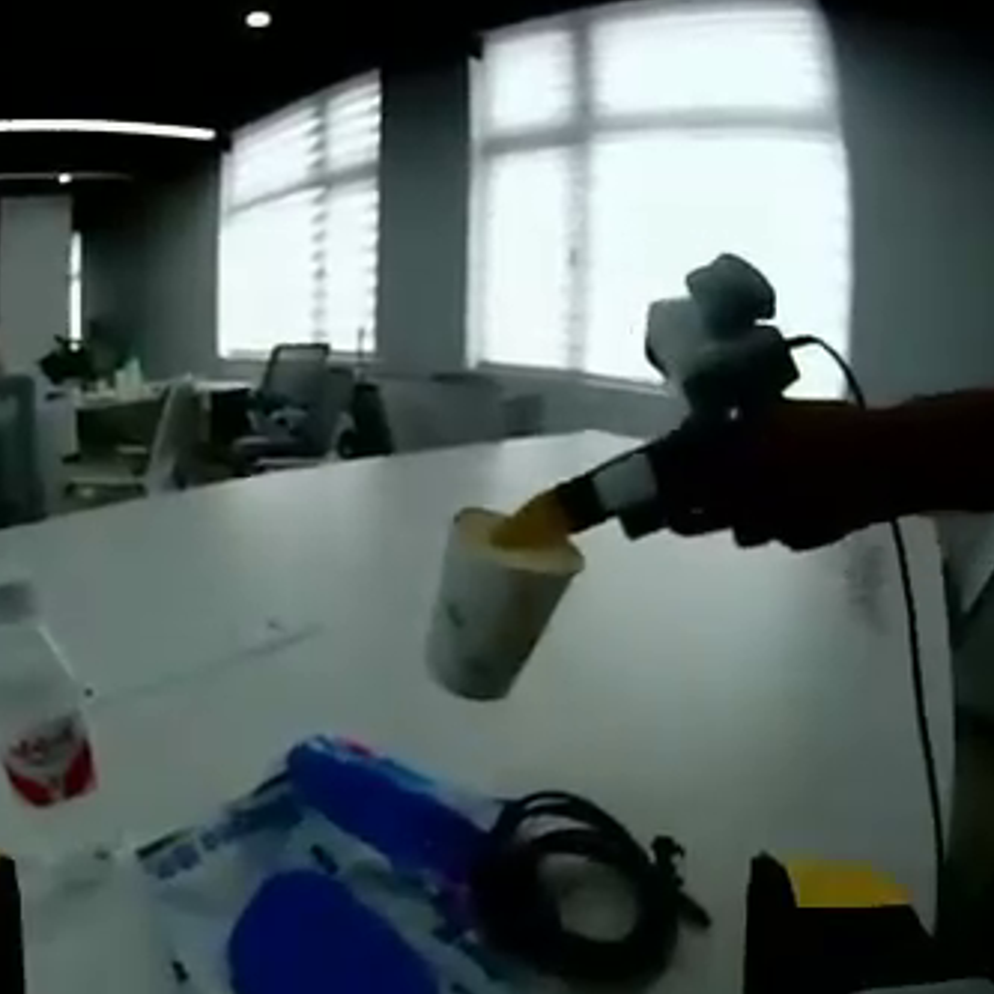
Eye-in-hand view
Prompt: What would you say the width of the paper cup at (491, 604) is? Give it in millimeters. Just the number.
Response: 56

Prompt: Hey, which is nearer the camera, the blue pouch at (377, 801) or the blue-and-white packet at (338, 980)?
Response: blue-and-white packet

